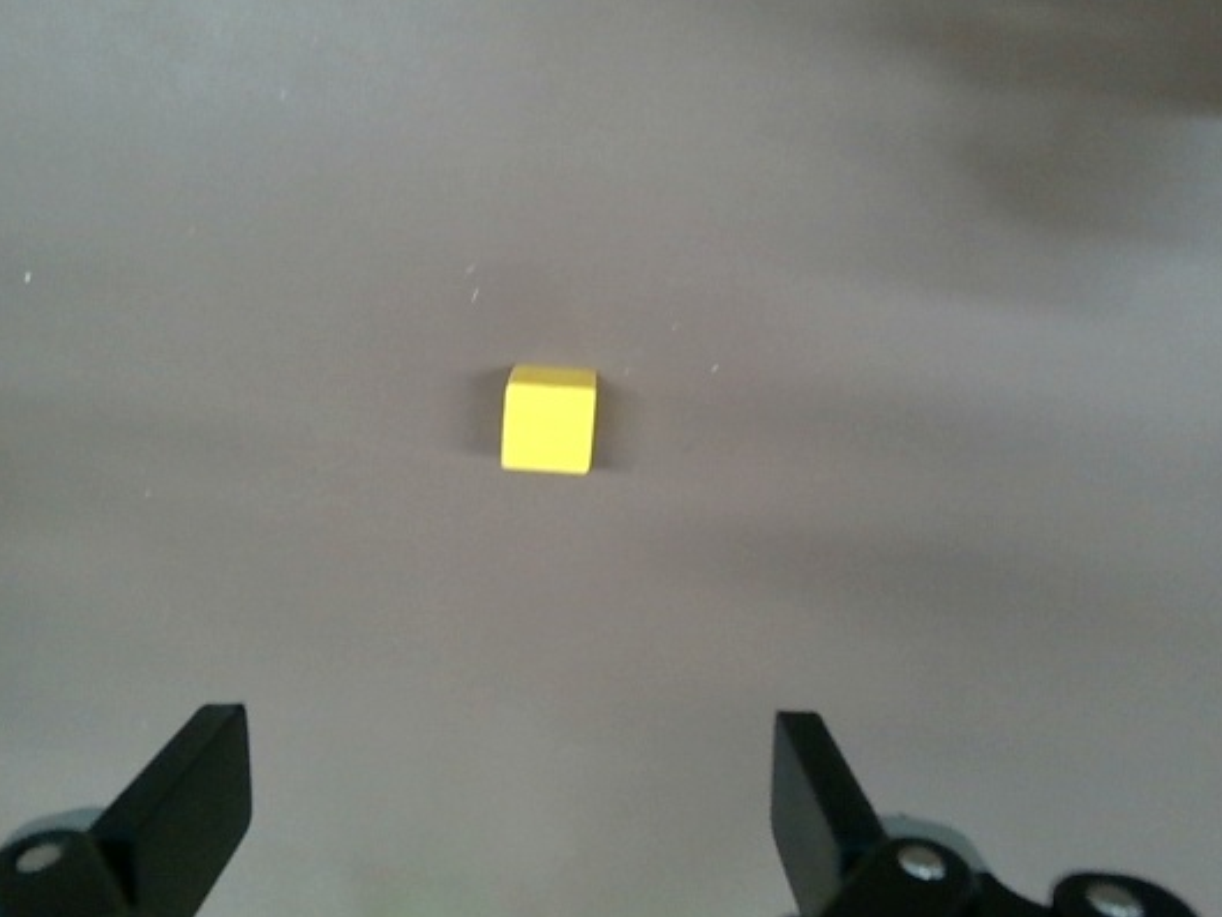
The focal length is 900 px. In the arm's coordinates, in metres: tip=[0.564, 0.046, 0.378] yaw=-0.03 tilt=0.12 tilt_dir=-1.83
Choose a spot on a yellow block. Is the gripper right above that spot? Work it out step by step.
Yellow block: pixel (550, 403)
Spot straight below the gripper: (571, 361)
Error right in the picture ≈ -0.011 m
Error up in the picture ≈ -0.014 m
Picture right, in the arm's axes = (cos(yaw), sin(yaw)) = (cos(-0.03), sin(-0.03)) = (1.000, -0.030)
Picture up, in the arm's axes = (-sin(yaw), cos(yaw)) = (0.030, 1.000)
Move = error right × picture right + error up × picture up = -0.011 × (1.000, -0.030) + (-0.014) × (0.030, 1.000) = (-0.011, -0.014) m
Target = tip + move = (0.564, 0.046) + (-0.011, -0.014) = (0.553, 0.032) m
Length of the move = √((-0.011)² + (-0.014)²) = 0.018 m
Lined up (within 0.02 m)? 0.018 < 0.02, so yes
